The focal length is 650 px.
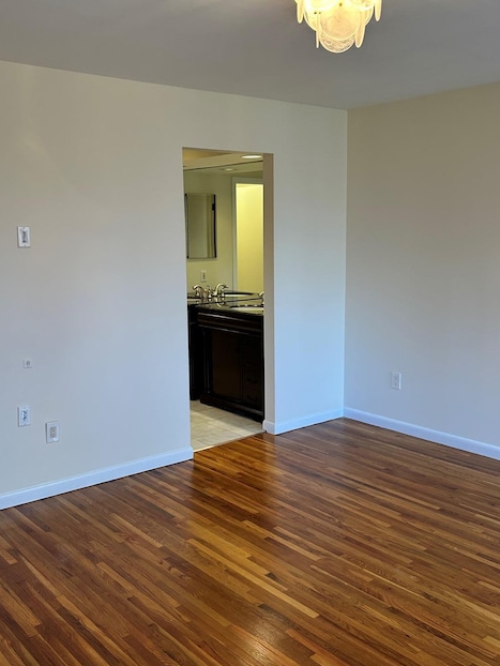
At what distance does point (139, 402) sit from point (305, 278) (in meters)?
1.62

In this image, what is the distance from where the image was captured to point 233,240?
22.3 ft

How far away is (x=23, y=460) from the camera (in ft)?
12.2

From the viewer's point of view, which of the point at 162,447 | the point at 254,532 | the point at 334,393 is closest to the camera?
the point at 254,532

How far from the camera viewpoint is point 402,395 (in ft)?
16.0

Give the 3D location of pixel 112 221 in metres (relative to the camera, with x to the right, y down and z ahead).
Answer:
(-0.82, -0.67, 3.91)

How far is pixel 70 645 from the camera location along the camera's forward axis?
2.46 meters

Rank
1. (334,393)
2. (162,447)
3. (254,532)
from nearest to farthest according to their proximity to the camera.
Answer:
(254,532), (162,447), (334,393)

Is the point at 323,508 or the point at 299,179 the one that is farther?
the point at 299,179

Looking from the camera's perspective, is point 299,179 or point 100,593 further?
point 299,179

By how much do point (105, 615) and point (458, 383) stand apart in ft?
9.38

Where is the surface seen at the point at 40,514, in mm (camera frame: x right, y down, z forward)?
(-1152, 998, 3599)

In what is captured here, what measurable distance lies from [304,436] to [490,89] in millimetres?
2701

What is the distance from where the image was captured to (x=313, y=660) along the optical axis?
2331mm

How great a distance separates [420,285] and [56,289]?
2.52 metres

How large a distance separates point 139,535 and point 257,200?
442 cm

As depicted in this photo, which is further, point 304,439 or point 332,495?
point 304,439

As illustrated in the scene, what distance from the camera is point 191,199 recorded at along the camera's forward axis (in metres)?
6.46

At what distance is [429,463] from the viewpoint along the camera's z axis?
428 centimetres

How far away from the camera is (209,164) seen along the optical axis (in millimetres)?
6047

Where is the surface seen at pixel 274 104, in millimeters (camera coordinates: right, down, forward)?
(174, -1602, 4544)

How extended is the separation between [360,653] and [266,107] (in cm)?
349

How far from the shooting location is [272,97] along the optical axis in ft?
14.5
